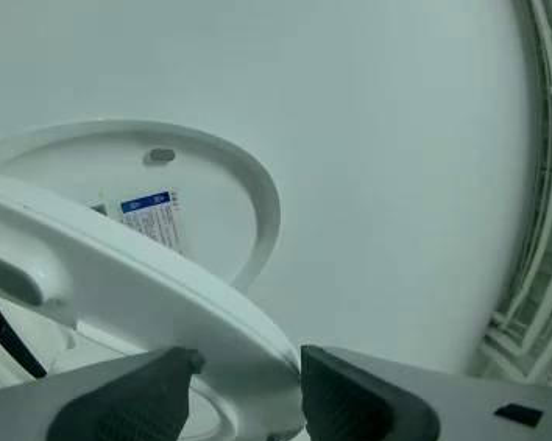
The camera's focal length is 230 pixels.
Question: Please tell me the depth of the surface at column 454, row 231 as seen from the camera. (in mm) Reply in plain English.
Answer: The distance between the camera and the surface at column 454, row 231 comes out to 835 millimetres.

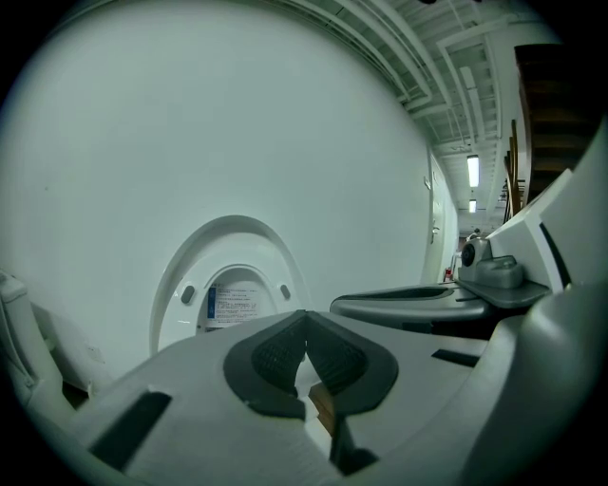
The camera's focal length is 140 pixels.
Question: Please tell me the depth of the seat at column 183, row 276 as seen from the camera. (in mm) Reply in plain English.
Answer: The distance between the camera and the seat at column 183, row 276 comes out to 279 millimetres.

